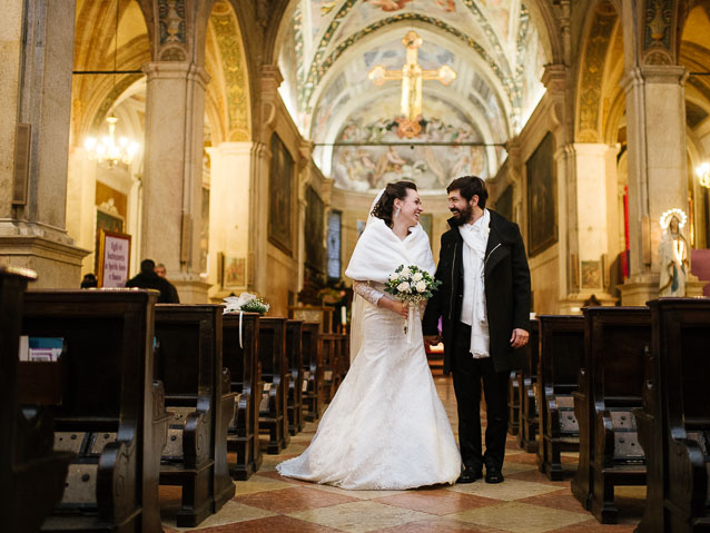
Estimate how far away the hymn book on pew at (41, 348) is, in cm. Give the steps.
Endpoints: (19, 347), (63, 350)
Actual size ≈ 19.8 cm
Size in the image = √((63 − 19)² + (350 − 347)²) = 44 px
Focal length ≈ 740 px
Distance = focal length × actual size / size in the image = 740 × 19.8 / 44 = 333.0 cm
